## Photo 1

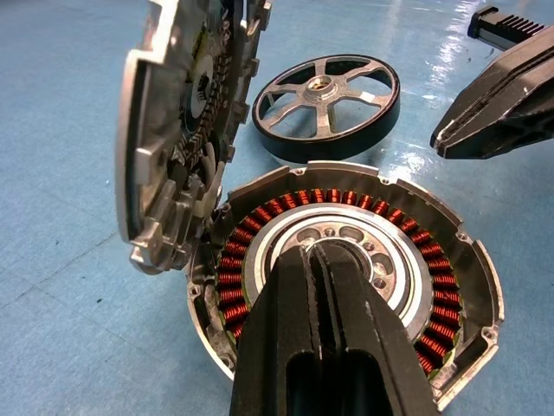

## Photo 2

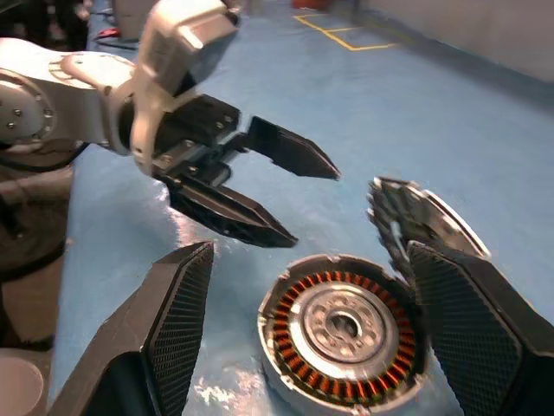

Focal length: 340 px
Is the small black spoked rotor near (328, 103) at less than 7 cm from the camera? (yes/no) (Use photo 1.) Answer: no
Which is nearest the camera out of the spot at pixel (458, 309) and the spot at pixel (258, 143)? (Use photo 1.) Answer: It looks like the spot at pixel (458, 309) is nearer.
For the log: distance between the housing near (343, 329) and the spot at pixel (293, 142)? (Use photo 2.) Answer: Around 12 cm, point to point.
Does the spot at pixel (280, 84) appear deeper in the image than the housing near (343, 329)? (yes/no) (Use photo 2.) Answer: yes
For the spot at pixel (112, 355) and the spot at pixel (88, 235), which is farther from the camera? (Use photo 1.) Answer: It's the spot at pixel (88, 235).
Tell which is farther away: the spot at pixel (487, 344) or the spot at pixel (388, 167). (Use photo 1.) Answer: The spot at pixel (388, 167) lies farther out.
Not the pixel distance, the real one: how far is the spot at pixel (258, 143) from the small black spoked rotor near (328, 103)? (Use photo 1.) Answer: It's about 5 cm.
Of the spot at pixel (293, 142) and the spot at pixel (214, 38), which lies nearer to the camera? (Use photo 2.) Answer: Going with the spot at pixel (214, 38).
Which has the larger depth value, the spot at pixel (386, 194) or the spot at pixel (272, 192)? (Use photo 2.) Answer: Probably the spot at pixel (272, 192).
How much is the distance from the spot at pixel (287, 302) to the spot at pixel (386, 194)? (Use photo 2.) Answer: It's about 9 cm.
